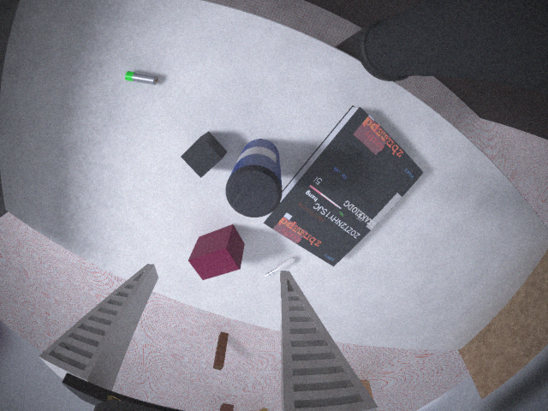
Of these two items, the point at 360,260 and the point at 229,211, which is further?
the point at 360,260

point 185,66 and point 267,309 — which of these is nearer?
point 185,66

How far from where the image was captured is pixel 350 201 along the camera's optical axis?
34.2 centimetres

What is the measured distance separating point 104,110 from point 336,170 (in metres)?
0.366

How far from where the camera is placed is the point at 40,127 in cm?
30.6

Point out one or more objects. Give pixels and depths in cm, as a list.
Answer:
- book [344, 188]: 33.4 cm
- plug [282, 265]: 41.8 cm
- block [217, 253]: 33.8 cm
- cube [204, 154]: 30.3 cm
- battery [141, 78]: 27.8 cm
- can [256, 180]: 21.9 cm

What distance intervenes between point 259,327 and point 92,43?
1698 millimetres

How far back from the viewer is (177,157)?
34.5 centimetres

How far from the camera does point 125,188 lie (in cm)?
36.6

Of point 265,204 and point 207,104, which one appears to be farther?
point 207,104

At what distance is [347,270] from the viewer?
439 mm

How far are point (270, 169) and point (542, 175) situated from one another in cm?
214.5

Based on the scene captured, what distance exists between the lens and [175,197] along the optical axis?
0.373m

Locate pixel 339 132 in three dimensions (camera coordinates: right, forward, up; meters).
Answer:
(0.083, 0.299, 0.093)

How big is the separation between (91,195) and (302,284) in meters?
0.433

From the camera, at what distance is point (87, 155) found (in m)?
0.337

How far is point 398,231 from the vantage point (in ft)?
1.321

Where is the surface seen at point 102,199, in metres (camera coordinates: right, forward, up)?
(-0.310, 0.374, 0.010)
